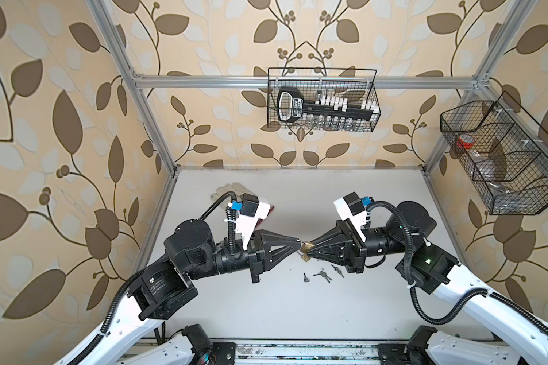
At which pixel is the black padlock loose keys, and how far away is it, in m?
(323, 274), 0.908 m
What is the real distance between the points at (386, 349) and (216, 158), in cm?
97.3
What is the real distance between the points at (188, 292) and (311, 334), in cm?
50.4
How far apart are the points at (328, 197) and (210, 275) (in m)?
0.253
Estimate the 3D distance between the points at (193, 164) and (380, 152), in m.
0.861
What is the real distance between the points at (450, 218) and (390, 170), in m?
0.311
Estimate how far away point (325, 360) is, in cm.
75.4
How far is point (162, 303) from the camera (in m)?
0.413
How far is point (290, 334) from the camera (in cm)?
79.8
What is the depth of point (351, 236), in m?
0.518
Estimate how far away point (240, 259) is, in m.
0.468
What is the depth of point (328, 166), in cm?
126.1
